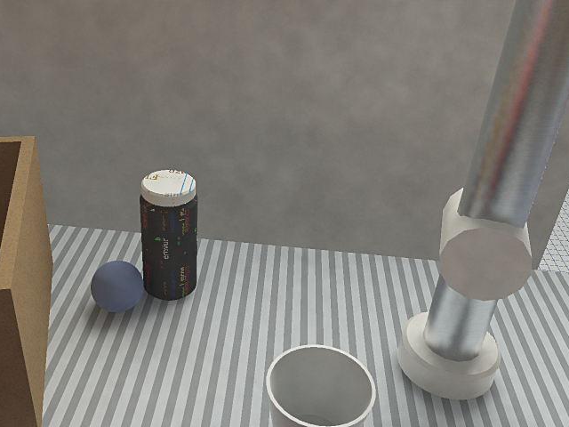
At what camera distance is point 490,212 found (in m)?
0.513

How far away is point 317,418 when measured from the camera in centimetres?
56.4

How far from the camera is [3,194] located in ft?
2.145

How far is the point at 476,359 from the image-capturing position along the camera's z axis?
0.605 metres

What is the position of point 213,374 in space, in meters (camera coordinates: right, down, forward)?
(-0.071, 0.161, 0.604)

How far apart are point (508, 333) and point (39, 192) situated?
549 mm

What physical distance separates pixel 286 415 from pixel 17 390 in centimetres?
21.9

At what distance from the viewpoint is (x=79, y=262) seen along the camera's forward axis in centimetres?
73.6

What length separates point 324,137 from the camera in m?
0.926

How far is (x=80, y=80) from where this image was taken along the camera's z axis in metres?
0.891

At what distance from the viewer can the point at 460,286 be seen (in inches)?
21.34

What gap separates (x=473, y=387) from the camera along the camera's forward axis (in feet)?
1.944

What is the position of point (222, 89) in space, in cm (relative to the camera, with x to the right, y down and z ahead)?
(-9.2, -18.4, 89.1)

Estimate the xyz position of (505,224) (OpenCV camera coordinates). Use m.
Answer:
(0.187, 0.009, 0.512)
